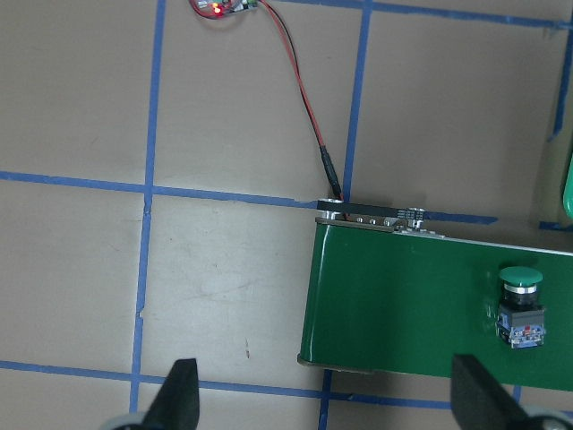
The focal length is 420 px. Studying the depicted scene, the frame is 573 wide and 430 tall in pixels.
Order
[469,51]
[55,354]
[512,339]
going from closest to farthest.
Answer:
[512,339] < [469,51] < [55,354]

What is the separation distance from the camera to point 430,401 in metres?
0.523

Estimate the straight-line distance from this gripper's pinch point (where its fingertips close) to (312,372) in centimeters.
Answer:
38.6

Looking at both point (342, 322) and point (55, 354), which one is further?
point (55, 354)

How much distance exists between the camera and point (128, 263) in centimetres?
51.0

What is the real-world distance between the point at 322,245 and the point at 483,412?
0.316m

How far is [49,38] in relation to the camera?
0.487 meters

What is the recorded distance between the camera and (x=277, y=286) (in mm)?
511

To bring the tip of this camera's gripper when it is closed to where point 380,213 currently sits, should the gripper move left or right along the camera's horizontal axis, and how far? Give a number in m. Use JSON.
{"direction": "right", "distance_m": 0.087}

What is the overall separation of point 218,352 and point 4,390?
27.9 cm

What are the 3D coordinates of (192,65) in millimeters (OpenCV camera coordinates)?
(-114, -178, 489)

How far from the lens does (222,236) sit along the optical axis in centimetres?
50.6

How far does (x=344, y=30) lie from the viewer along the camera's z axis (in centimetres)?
48.5

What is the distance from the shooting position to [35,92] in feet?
1.615

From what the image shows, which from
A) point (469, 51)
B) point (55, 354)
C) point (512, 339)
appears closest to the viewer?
point (512, 339)

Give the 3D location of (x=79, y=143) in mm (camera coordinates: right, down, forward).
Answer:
(-251, -87, 497)

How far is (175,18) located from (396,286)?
1.292 feet

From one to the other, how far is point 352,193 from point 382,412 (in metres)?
0.280

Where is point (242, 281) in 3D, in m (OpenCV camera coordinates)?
(-0.058, 0.080, 0.511)

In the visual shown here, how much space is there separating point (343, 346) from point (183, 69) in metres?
0.364

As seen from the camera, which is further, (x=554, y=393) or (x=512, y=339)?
(x=554, y=393)

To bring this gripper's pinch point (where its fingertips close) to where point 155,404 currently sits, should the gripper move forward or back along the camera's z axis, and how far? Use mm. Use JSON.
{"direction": "back", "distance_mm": 45}

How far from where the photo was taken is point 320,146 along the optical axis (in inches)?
19.40

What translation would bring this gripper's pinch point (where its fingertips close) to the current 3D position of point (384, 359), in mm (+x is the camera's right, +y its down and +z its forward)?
(89, 95, 282)

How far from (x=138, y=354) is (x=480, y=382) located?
0.482 meters

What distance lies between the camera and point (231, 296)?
1.683ft
